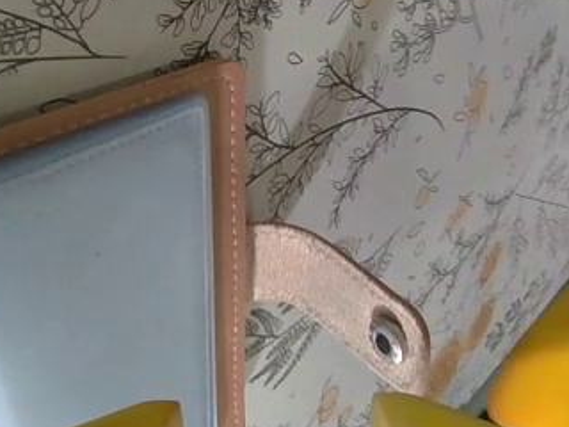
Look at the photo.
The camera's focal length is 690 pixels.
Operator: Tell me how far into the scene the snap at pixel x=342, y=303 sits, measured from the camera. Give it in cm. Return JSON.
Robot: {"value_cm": 15}
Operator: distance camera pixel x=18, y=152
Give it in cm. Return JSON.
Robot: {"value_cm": 10}
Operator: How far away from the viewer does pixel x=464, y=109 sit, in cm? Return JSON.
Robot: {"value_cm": 24}
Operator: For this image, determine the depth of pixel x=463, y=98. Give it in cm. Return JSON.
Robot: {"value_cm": 24}
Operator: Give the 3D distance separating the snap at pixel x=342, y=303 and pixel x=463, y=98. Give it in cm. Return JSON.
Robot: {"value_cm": 12}
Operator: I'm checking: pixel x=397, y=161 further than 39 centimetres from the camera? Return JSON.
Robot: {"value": false}
